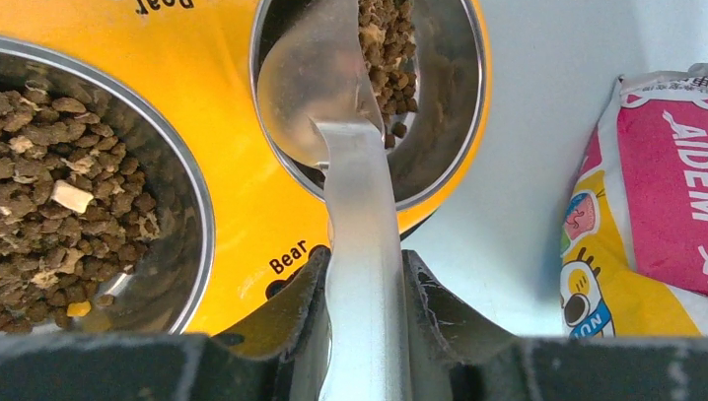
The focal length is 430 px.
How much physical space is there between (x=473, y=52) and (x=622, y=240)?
0.183 meters

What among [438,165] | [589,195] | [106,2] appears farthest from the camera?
[589,195]

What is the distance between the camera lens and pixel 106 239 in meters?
0.188

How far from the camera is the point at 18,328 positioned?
181 millimetres

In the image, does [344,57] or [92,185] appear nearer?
[344,57]

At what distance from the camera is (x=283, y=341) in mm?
72

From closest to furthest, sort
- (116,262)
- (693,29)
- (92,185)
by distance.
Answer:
(92,185) → (116,262) → (693,29)

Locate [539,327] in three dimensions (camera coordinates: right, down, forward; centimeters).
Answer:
(18.0, 12.3, 39.8)

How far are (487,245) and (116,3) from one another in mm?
287

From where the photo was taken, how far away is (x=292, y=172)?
194 millimetres

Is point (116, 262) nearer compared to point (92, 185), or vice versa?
point (92, 185)

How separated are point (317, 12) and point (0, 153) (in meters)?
0.123

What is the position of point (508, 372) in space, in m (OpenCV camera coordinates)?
(0.012, 0.013, 0.032)

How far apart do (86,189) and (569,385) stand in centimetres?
18.5

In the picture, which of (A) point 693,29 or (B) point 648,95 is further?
(A) point 693,29

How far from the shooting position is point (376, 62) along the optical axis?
222mm

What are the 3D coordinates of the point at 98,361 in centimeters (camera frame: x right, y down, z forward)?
(-2.0, 1.3, 3.4)

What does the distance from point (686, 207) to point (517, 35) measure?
173mm

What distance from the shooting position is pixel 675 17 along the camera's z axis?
426mm

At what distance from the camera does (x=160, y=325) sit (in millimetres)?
181

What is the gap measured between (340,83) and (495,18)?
0.204 m

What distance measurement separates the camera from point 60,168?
6.60 inches

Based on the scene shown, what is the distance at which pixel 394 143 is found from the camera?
257 millimetres
